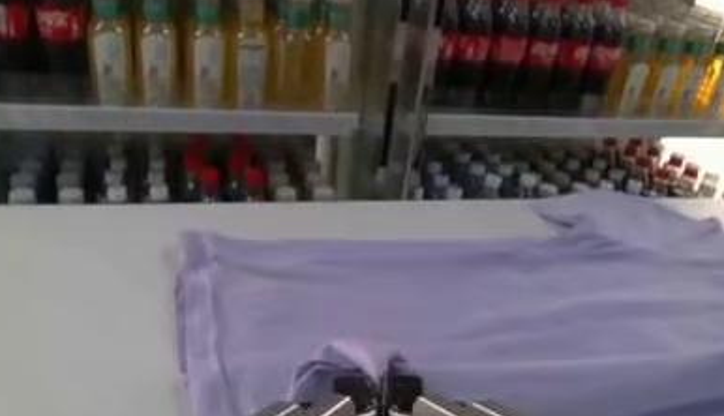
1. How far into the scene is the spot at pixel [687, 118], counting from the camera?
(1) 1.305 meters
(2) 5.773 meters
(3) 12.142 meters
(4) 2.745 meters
(1) 1.305 meters
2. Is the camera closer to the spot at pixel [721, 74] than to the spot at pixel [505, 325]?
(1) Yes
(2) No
(2) No
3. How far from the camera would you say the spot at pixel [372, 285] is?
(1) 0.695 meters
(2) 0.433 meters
(2) 0.433 meters
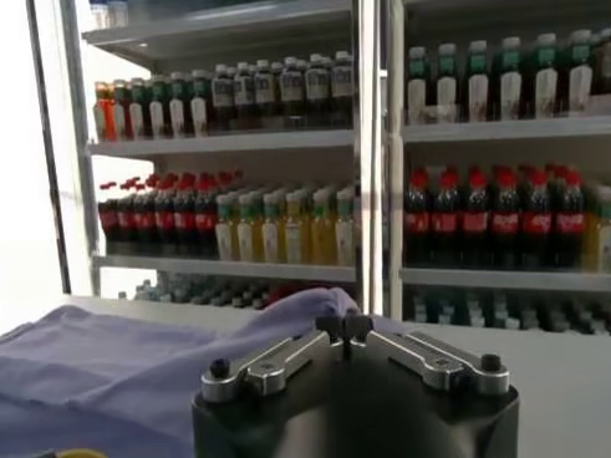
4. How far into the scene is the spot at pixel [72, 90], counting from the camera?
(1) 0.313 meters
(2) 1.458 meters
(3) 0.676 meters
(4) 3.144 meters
(2) 1.458 meters
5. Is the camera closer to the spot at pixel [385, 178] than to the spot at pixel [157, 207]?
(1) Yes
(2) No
(1) Yes
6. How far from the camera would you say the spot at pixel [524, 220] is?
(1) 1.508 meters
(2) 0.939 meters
(2) 0.939 meters
